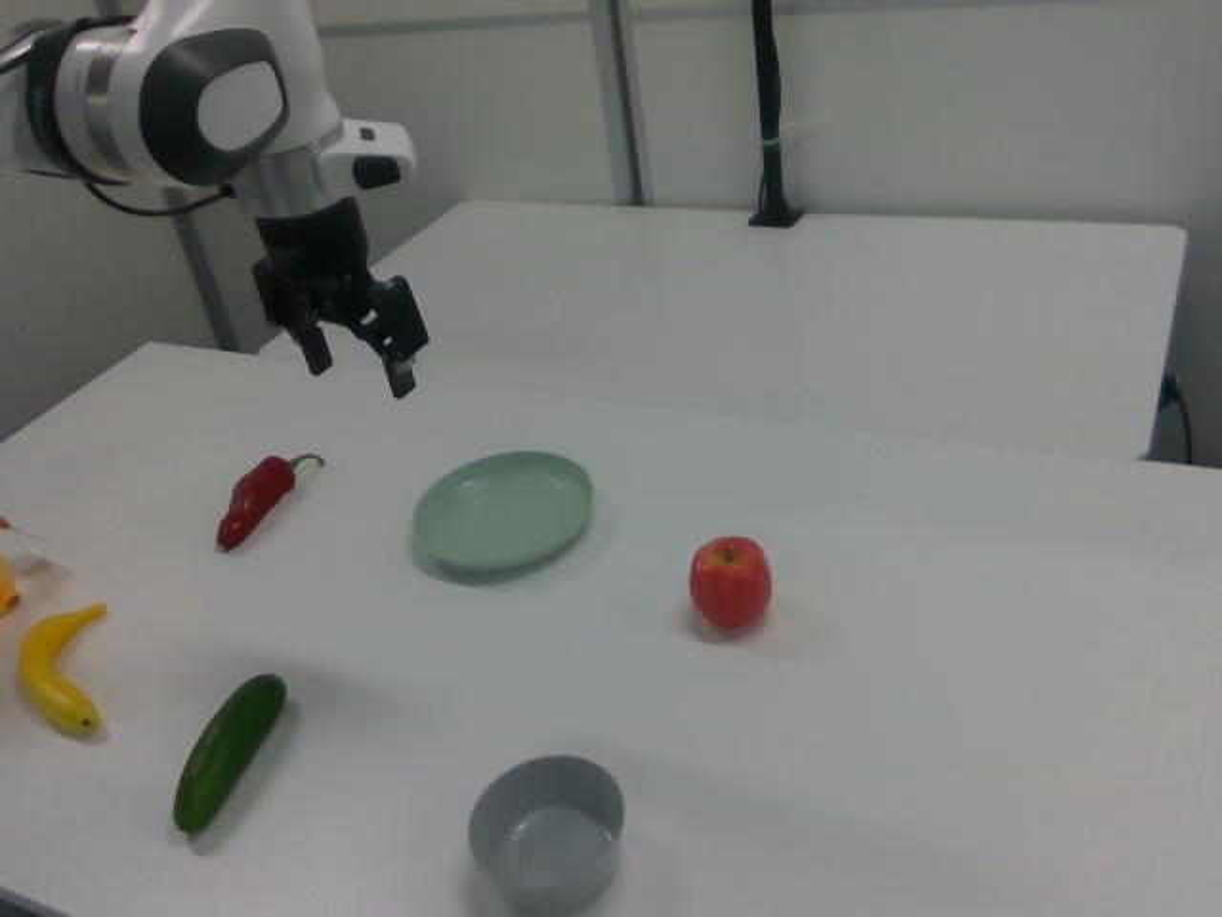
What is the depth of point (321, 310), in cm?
90.9
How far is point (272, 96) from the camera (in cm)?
73.8
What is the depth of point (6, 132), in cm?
71.9
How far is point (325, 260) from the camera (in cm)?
85.0
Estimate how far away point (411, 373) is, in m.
0.922
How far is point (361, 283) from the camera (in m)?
0.880
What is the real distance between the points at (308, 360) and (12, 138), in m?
0.294
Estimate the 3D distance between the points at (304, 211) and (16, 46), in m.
0.203
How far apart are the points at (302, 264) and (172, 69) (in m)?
0.190
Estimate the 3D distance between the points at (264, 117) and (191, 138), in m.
0.054
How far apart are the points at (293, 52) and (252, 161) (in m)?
0.079
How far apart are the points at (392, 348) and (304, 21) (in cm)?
24.4
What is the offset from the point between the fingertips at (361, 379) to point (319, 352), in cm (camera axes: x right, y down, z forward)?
-3.8, -2.3, 1.2
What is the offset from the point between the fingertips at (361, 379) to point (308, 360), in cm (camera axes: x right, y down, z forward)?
-4.5, -1.6, 0.5
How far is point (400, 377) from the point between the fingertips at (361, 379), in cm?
5.8
